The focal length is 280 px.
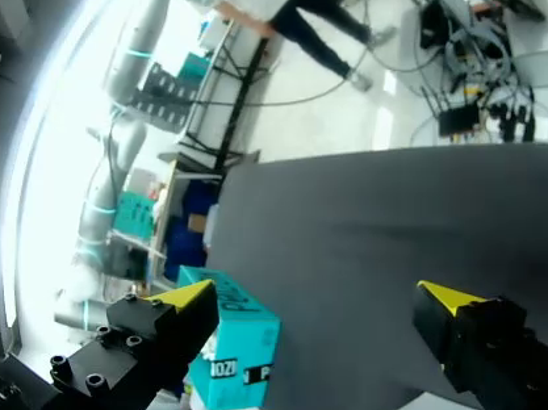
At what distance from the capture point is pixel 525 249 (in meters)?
0.240

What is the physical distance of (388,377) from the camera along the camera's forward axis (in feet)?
1.188

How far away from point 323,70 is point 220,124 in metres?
1.624

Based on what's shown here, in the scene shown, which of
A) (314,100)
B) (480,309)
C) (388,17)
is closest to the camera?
(480,309)

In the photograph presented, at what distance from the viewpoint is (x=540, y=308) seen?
0.201 metres

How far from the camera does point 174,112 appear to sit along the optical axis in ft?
8.761

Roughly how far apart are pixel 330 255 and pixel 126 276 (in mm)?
2599

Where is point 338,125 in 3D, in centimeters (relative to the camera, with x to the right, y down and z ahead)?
(44.0, -55.1, 183.1)

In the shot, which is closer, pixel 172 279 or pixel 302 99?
pixel 302 99

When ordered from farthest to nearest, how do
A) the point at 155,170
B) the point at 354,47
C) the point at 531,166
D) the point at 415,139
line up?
the point at 155,170 → the point at 354,47 → the point at 415,139 → the point at 531,166

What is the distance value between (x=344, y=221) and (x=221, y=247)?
615mm

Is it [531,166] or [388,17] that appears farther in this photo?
[388,17]

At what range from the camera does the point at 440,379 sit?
0.289 metres

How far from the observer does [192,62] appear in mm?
2678

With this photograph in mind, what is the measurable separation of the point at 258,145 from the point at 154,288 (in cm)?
186.7

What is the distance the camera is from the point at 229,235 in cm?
99.1

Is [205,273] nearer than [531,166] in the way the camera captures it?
No

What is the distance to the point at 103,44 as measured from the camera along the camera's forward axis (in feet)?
8.030

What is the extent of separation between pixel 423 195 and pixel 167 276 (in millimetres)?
2872

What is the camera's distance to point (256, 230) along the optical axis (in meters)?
0.824

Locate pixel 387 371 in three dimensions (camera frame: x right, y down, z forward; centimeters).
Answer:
(17.1, 27.9, 36.9)

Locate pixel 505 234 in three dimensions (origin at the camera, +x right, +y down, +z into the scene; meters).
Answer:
(0.298, 0.047, 0.269)

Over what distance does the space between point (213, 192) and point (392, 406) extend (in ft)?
9.294
